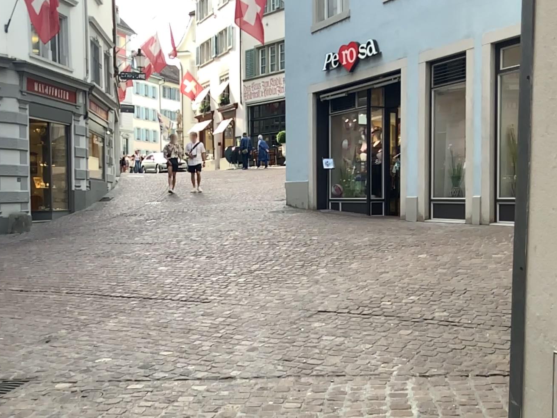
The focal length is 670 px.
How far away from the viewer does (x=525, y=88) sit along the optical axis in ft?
5.63

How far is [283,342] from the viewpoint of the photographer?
195 inches

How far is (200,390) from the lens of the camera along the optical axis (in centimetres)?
394

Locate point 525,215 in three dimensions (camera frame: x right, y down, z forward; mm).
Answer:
(625, 17, 1746)

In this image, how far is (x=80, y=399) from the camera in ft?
12.7

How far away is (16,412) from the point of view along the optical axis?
144 inches

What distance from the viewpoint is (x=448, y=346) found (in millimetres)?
4537

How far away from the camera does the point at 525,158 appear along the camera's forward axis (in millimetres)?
1737

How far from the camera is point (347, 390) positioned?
3.75 meters

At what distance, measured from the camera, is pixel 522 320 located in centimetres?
174
